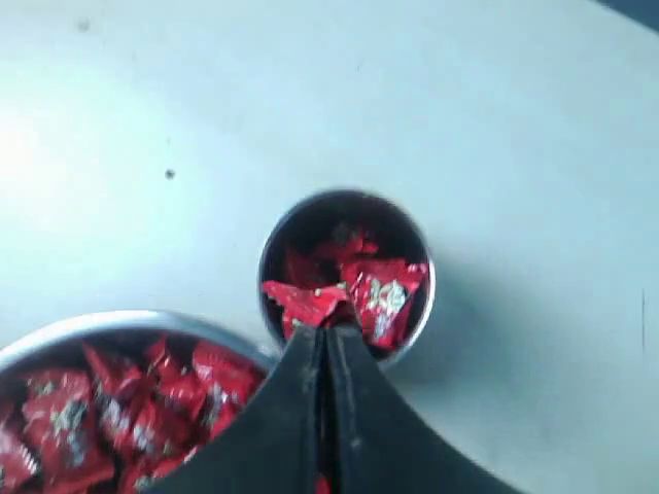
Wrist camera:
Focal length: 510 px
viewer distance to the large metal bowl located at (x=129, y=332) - 233 mm
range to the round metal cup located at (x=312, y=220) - 199 mm
